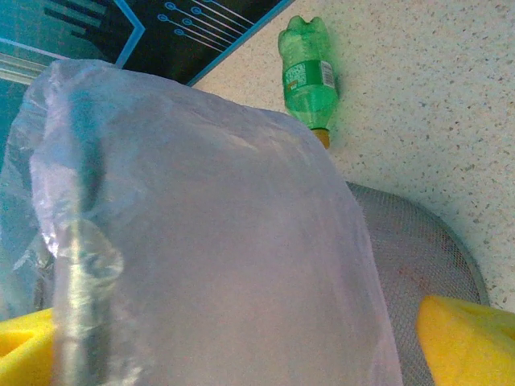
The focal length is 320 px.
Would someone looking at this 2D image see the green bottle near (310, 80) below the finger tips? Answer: no
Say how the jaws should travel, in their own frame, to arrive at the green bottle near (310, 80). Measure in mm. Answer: right by 54, up by 33 and forward by 297
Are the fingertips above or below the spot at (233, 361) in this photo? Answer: above
